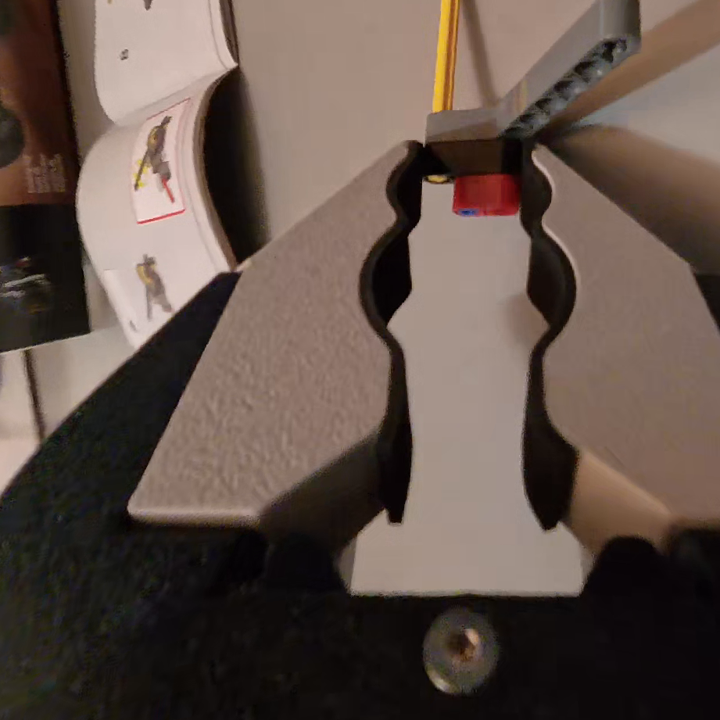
point column 531, row 103 depth estimate (cm)	11.2
farther item, point column 58, row 4 vs point column 524, row 382	point column 58, row 4
point column 509, row 291 z distance from camera (cm)	15.8
camera depth of point column 481, row 668 (cm)	5.8
lens-to-point column 563, row 349 distance (cm)	8.1
camera depth of point column 442, row 209 (cm)	16.8
point column 563, row 349–point column 481, row 668 distance (cm)	3.8
